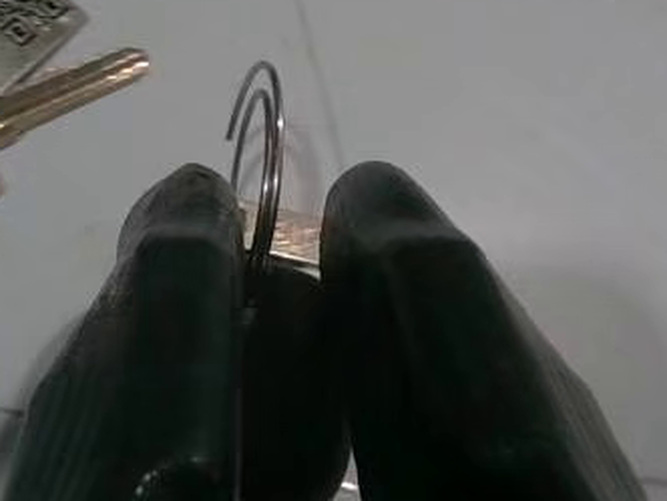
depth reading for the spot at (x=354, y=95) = 14.4 centimeters
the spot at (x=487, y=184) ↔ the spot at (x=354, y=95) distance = 2.7 centimeters
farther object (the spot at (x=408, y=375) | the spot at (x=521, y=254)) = the spot at (x=521, y=254)
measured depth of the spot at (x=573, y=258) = 14.0 centimeters
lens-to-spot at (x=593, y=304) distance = 13.6 centimeters
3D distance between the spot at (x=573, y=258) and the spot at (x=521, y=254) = 1.0 centimeters
